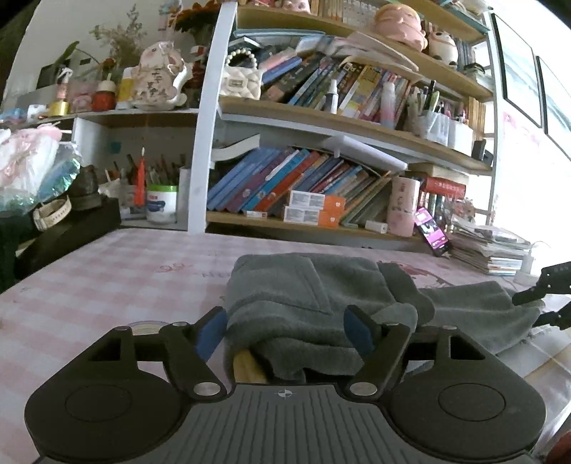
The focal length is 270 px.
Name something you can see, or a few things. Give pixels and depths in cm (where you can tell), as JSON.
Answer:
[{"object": "grey fleece garment", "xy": [303, 285]}, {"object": "pink checked table cover", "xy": [125, 271], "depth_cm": 32.6}, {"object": "black bag", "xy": [68, 232], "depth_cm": 36.8}, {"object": "full bookshelf", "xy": [321, 186], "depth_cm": 71.3}]

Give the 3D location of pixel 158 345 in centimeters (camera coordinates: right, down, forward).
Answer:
(-4.5, 3.5, 8.2)

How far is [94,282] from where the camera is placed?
273mm

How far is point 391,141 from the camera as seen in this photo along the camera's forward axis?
0.716 metres

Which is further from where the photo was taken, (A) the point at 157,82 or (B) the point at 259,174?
(B) the point at 259,174

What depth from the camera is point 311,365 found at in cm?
14.2

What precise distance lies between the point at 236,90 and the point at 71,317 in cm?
57.9

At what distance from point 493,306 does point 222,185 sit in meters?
0.649

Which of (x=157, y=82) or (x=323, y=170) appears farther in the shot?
(x=323, y=170)

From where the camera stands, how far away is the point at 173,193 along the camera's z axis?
2.098 feet

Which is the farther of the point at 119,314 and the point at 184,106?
the point at 184,106

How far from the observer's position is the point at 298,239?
2.398ft

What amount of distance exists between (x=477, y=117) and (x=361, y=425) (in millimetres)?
1086

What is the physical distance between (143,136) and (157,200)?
1.160 feet

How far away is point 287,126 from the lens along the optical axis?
27.50 inches

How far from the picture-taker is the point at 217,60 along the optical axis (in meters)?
0.503

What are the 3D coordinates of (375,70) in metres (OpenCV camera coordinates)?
(0.274, -0.536, 0.649)

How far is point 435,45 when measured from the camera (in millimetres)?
562
